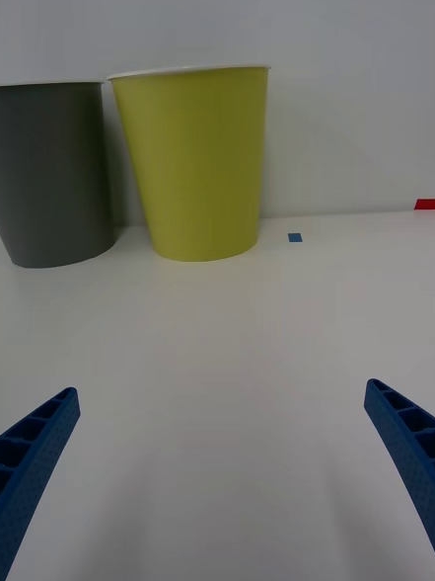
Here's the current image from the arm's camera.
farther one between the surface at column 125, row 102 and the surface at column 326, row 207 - The surface at column 326, row 207.
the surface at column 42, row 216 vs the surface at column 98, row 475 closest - The surface at column 98, row 475.
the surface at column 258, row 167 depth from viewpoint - 51cm.
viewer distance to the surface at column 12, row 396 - 31cm.
